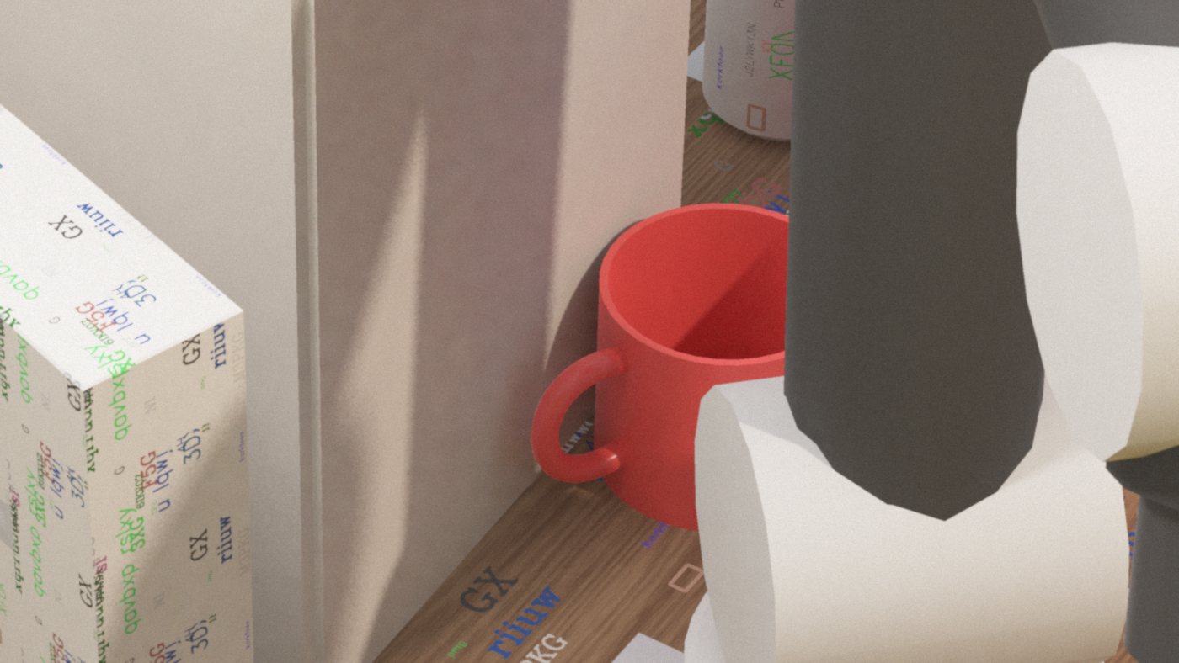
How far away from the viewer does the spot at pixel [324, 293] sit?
About 154 cm
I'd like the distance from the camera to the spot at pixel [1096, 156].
About 125 cm
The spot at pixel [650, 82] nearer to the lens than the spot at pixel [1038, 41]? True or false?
False
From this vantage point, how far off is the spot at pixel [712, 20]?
About 189 cm
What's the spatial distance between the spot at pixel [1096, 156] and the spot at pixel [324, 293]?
About 37 cm
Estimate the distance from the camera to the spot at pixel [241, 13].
About 147 cm
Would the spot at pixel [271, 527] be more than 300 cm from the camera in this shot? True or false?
False
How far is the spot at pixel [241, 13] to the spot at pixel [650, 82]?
About 28 cm
